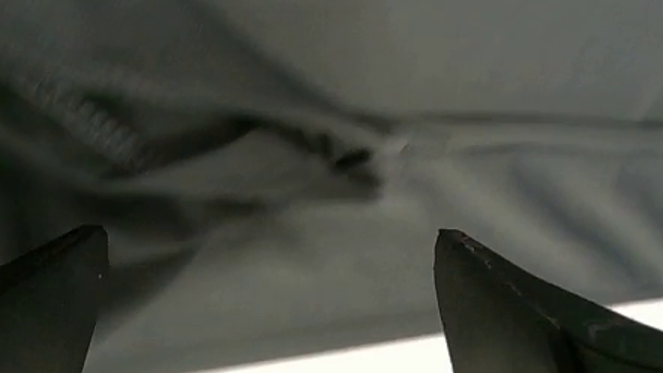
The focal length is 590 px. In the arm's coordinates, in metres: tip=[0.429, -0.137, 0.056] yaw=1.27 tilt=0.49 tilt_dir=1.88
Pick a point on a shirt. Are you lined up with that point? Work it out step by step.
Shirt: pixel (269, 132)
Where the gripper would land: (218, 160)
Gap right in the image ~ 0.016 m
Gap up in the image ~ 0.006 m
Image right, in the arm's axes = (cos(yaw), sin(yaw)) = (cos(1.27), sin(1.27)) = (0.296, 0.955)
Image up, in the arm's axes = (-sin(yaw), cos(yaw)) = (-0.955, 0.296)
Move = gap right * image right + gap up * image up = 0.016 * (0.296, 0.955) + 0.006 * (-0.955, 0.296) = (-0.001, 0.017) m
Goal = tip + move = (0.429, -0.137) + (-0.001, 0.017) = (0.428, -0.120) m
Length of the move = sqrt((-0.001)**2 + 0.017**2) = 0.017 m
Lined up (within 0.02 m)? 0.017 < 0.02, so yes
